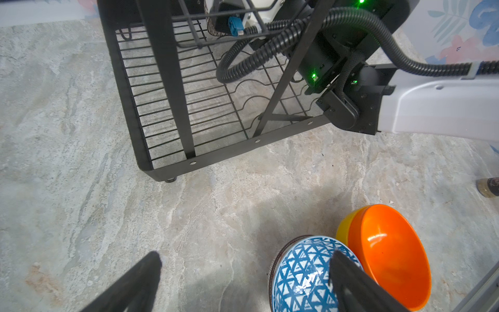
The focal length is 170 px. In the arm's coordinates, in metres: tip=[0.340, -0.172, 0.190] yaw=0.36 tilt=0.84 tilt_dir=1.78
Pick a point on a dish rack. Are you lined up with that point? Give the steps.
Dish rack: at (196, 120)
Spot straight below the gripper: (223, 241)
Offset right in the picture ≈ -0.055 m
Offset up in the picture ≈ 0.182 m
Picture right, in the arm's axes = (cos(yaw), sin(yaw)) = (cos(0.36), sin(0.36)) = (0.936, 0.352)
Picture up, in the arm's axes = (-sin(yaw), cos(yaw)) = (-0.352, 0.936)
Move = offset right · picture right + offset up · picture up = -0.055 · (0.936, 0.352) + 0.182 · (-0.352, 0.936) = (-0.116, 0.151) m
Goal = tip + move = (0.340, -0.172) + (-0.116, 0.151) = (0.224, -0.021) m
Distance to move = √((-0.116)² + 0.151²) = 0.190 m
Lined up (within 0.02 m)? 0.190 ≥ 0.02, so no
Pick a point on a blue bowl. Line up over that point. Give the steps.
Blue bowl: at (300, 289)
Spot straight below the gripper: (223, 241)
Offset right in the picture ≈ 0.072 m
Offset up in the picture ≈ -0.039 m
Picture right, in the arm's axes = (cos(yaw), sin(yaw)) = (cos(0.36), sin(0.36)) = (0.936, 0.352)
Picture up, in the arm's axes = (-sin(yaw), cos(yaw)) = (-0.352, 0.936)
Move = offset right · picture right + offset up · picture up = 0.072 · (0.936, 0.352) + (-0.039) · (-0.352, 0.936) = (0.081, -0.011) m
Goal = tip + move = (0.340, -0.172) + (0.081, -0.011) = (0.421, -0.183) m
Distance to move = √(0.081² + (-0.011)²) = 0.082 m
Lined up before moving (within 0.02 m)? 0.082 ≥ 0.02, so no
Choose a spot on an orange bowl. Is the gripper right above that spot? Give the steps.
Orange bowl: at (385, 244)
Spot straight below the gripper: (223, 241)
Offset right in the picture ≈ 0.237 m
Offset up in the picture ≈ -0.006 m
Picture right, in the arm's axes = (cos(yaw), sin(yaw)) = (cos(0.36), sin(0.36)) = (0.936, 0.352)
Picture up, in the arm's axes = (-sin(yaw), cos(yaw)) = (-0.352, 0.936)
Move = offset right · picture right + offset up · picture up = 0.237 · (0.936, 0.352) + (-0.006) · (-0.352, 0.936) = (0.224, 0.078) m
Goal = tip + move = (0.340, -0.172) + (0.224, 0.078) = (0.564, -0.094) m
Distance to move = √(0.224² + 0.078²) = 0.237 m
Lined up (within 0.02 m)? 0.237 ≥ 0.02, so no
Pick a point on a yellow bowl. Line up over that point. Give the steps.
Yellow bowl: at (343, 229)
Spot straight below the gripper: (223, 241)
Offset right in the picture ≈ 0.169 m
Offset up in the picture ≈ 0.014 m
Picture right, in the arm's axes = (cos(yaw), sin(yaw)) = (cos(0.36), sin(0.36)) = (0.936, 0.352)
Picture up, in the arm's axes = (-sin(yaw), cos(yaw)) = (-0.352, 0.936)
Move = offset right · picture right + offset up · picture up = 0.169 · (0.936, 0.352) + 0.014 · (-0.352, 0.936) = (0.153, 0.073) m
Goal = tip + move = (0.340, -0.172) + (0.153, 0.073) = (0.493, -0.099) m
Distance to move = √(0.153² + 0.073²) = 0.170 m
Lined up before moving (within 0.02 m)? 0.170 ≥ 0.02, so no
